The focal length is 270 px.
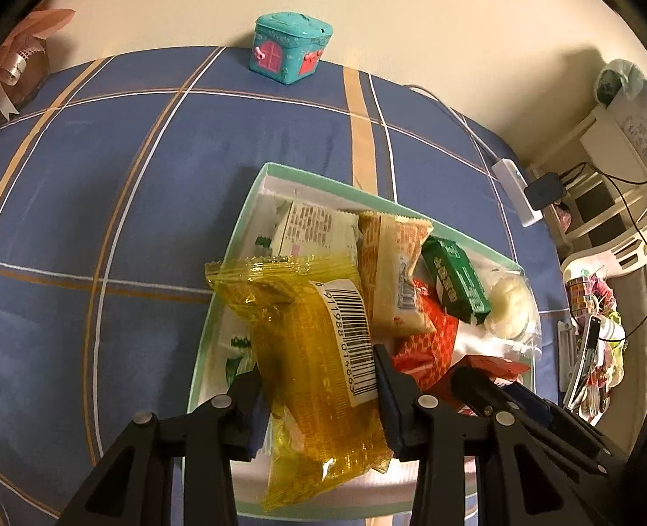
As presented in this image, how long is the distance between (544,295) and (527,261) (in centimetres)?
6.1

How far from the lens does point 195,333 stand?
155mm

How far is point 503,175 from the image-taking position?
35.2cm

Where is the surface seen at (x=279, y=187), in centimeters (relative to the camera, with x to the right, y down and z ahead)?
(-3.4, -6.0, 20.5)

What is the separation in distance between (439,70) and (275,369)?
50.6cm

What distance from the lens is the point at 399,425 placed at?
67mm

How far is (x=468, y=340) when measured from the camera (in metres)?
0.215

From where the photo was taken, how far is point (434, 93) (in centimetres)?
39.1

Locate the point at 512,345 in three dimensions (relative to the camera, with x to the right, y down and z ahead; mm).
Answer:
(178, 73, 197)

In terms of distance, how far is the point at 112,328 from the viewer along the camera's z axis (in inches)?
5.36

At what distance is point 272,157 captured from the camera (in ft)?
0.738

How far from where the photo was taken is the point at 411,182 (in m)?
0.270

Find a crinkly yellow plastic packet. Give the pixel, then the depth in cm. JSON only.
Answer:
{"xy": [318, 376], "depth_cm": 8.4}

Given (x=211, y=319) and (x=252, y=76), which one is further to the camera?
(x=252, y=76)

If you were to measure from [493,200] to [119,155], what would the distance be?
1.500 ft

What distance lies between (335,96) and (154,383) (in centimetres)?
35.4

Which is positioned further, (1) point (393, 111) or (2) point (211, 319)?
(1) point (393, 111)

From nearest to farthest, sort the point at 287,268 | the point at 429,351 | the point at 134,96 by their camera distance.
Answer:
1. the point at 287,268
2. the point at 429,351
3. the point at 134,96
